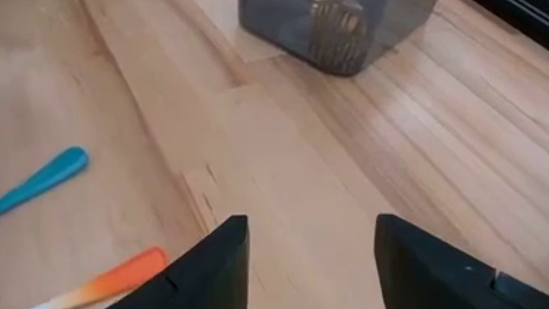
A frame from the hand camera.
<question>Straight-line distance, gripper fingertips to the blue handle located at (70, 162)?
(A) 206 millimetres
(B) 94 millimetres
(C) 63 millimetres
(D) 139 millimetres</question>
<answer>(A) 206 millimetres</answer>
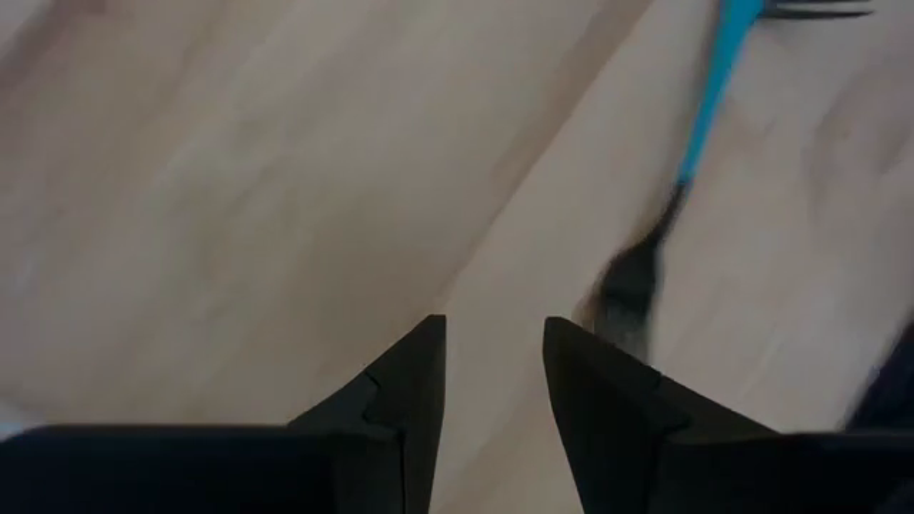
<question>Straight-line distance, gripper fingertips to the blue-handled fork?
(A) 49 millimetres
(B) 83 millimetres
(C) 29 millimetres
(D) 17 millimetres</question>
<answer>(B) 83 millimetres</answer>
